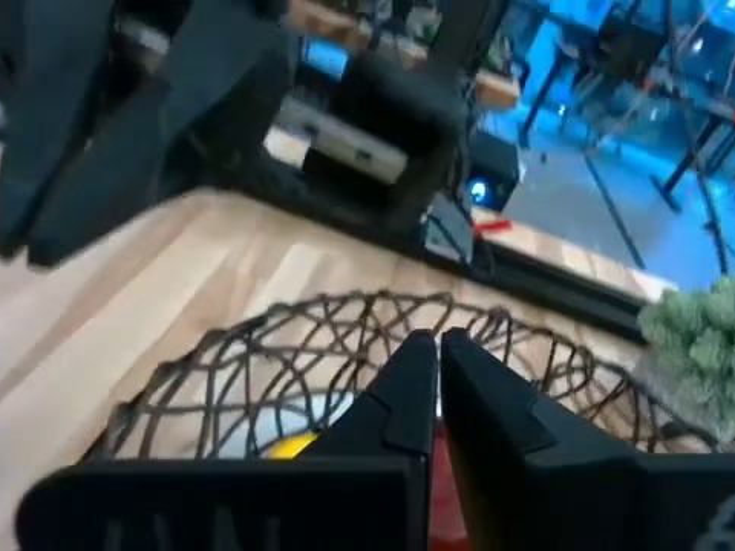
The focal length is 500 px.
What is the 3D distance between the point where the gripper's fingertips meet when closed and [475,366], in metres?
0.024

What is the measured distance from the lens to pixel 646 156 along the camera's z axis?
3712 millimetres

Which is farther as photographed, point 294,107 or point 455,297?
point 455,297

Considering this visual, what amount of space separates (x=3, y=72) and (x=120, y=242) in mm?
310

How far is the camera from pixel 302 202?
20.05 inches

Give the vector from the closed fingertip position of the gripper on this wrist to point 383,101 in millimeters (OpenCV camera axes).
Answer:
(-12, -72, 45)

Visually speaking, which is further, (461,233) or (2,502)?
(461,233)

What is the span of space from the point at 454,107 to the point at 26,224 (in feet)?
0.394

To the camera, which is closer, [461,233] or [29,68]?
[29,68]

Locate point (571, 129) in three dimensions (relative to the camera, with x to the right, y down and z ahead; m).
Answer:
(1.575, -1.126, 3.734)

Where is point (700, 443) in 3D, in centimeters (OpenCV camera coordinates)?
(27.2, 13.7, 38.8)

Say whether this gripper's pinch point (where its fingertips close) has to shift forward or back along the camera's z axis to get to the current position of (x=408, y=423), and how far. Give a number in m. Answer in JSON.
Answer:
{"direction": "back", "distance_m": 0.042}

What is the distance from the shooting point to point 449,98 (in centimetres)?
16.2

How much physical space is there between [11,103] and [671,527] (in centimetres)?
12.9

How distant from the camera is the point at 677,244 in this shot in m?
3.112

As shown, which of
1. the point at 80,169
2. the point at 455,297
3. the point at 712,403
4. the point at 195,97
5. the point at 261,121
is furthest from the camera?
the point at 455,297

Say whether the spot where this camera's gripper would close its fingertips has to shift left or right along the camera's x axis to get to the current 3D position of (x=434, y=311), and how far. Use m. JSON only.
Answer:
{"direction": "right", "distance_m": 0.045}

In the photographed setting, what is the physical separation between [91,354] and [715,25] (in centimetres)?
426.5

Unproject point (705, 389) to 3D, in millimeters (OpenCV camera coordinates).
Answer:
(248, 84, 349)

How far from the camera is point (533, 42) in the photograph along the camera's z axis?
11.451ft

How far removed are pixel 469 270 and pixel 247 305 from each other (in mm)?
225

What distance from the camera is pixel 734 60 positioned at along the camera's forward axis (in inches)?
129.30

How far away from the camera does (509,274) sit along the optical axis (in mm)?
521

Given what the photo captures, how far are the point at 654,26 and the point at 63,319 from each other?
3921 mm

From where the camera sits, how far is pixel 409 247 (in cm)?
51.2

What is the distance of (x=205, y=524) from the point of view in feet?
0.119

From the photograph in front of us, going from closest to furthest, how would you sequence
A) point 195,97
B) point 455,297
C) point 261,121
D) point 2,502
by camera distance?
point 195,97 < point 261,121 < point 2,502 < point 455,297
